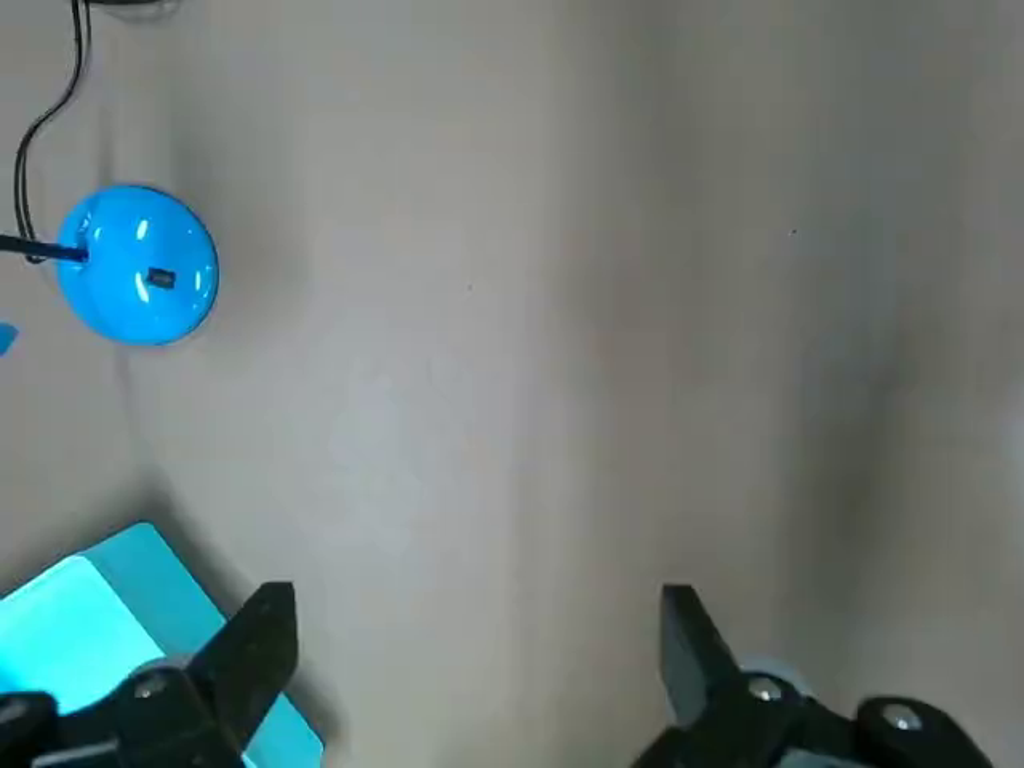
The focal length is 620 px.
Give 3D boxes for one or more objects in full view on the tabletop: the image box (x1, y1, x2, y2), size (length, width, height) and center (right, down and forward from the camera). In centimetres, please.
1. shiny blue ball: [58, 186, 219, 346], [13.6, 13.3, 2.4], [-33.3, -10.5, 55.4] cm

